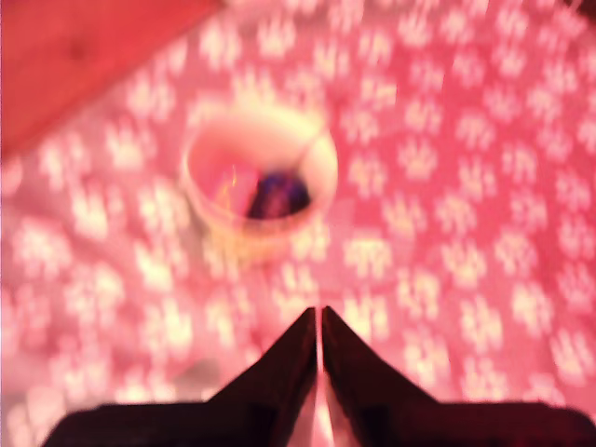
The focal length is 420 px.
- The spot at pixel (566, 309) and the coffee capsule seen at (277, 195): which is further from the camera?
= spot at pixel (566, 309)
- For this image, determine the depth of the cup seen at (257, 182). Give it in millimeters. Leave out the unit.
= 284
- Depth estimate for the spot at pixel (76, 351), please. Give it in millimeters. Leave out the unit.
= 247
